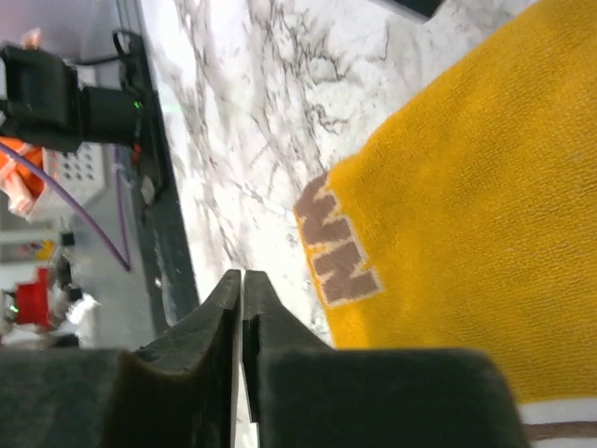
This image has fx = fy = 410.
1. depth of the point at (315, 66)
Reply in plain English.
The point at (315, 66) lies at roughly 23.3 cm from the camera.
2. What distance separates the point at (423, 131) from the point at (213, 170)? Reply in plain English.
The point at (423, 131) and the point at (213, 170) sit about 21.0 cm from each other.
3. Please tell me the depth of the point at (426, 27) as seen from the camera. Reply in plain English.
The estimated depth of the point at (426, 27) from the camera is 17.9 cm.
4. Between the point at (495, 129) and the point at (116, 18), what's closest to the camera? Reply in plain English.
Comparing the point at (495, 129) and the point at (116, 18), the smaller distance from the camera belongs to the point at (495, 129).
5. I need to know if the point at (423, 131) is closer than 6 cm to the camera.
No
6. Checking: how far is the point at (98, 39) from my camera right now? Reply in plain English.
Relative to the camera, the point at (98, 39) sits at a depth of 59.1 cm.
